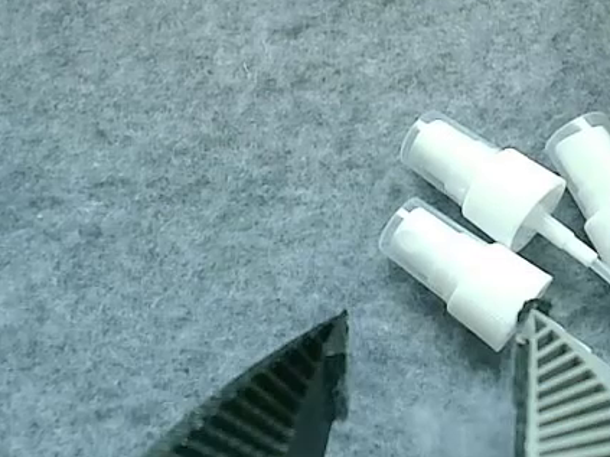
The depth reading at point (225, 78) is 21.1 centimeters.
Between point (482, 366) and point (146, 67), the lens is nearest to point (482, 366).
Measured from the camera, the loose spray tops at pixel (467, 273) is 15.4 centimeters away.
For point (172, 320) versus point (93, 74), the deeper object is point (93, 74).
